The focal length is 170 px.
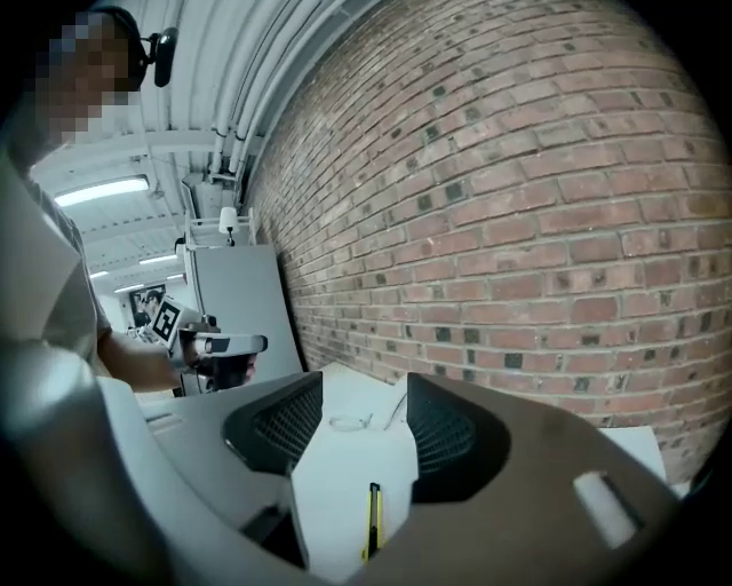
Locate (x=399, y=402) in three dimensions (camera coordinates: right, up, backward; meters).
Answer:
(0.089, -0.311, -0.437)

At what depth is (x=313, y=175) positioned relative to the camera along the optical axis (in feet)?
2.329

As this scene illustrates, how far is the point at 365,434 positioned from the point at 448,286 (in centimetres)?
46.3

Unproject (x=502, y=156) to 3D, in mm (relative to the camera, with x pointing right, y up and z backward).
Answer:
(284, 288, -253)

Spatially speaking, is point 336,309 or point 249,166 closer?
point 336,309

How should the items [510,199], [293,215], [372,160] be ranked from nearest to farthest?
[510,199], [372,160], [293,215]

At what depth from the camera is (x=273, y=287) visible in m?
1.034

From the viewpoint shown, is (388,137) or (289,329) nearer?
(388,137)

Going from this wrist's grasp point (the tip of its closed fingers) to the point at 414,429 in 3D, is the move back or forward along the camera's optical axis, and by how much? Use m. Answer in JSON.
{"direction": "back", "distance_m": 0.022}

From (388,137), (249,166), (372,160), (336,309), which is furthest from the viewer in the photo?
(249,166)

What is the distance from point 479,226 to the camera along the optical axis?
0.330m

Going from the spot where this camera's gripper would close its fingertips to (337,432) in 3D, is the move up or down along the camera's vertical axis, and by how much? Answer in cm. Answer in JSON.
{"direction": "down", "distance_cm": 36.0}

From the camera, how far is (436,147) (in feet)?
1.124

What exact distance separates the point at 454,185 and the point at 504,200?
0.391 ft

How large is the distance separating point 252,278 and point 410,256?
940mm

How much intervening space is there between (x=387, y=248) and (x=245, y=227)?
5.254ft

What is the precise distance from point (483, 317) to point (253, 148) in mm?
2319

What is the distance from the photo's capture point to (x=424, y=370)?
510 mm

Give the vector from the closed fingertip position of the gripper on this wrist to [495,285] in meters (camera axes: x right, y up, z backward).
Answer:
(0.290, 0.068, -0.226)

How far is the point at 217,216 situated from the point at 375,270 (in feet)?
9.441

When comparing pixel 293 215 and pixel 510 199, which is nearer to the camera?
pixel 510 199

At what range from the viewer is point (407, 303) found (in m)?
0.510

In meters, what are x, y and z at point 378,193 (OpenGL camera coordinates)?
(0.031, 0.307, -0.498)

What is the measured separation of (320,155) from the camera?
649 mm

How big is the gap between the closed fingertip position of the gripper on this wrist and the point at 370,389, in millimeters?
602

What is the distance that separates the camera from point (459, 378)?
431mm

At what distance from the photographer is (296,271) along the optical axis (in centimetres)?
101.2
